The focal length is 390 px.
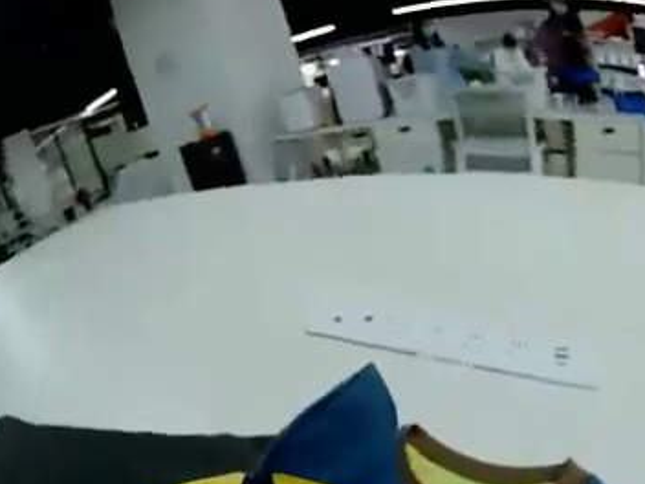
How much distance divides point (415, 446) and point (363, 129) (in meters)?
2.193

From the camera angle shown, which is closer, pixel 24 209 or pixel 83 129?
pixel 24 209

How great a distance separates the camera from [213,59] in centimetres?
246.7

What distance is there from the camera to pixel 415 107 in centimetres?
215.5

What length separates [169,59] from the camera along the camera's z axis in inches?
103.30

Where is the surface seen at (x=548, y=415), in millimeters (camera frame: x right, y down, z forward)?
(178, 119, 237)

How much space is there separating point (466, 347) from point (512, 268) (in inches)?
6.34

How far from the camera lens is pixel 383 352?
1.140 feet

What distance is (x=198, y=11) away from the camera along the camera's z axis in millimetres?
2328

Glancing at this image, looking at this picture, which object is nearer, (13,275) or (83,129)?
(13,275)

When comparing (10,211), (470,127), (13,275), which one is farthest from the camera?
(10,211)

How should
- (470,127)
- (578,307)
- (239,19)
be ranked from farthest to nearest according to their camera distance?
1. (239,19)
2. (470,127)
3. (578,307)

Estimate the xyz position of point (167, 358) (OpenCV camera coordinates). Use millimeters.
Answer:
(-173, 131, 400)

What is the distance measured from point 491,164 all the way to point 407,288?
178.2cm

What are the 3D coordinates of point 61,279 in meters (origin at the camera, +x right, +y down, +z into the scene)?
(-0.618, 0.075, 0.776)

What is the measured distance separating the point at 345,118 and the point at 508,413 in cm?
226.7

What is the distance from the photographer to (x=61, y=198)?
15.614 ft

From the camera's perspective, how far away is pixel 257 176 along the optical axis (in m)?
2.756

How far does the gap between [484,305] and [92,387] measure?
0.445 meters

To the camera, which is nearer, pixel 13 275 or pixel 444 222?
pixel 444 222

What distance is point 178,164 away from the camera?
9.982ft

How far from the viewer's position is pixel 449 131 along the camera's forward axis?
80.39 inches

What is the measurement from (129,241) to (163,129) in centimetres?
235.2
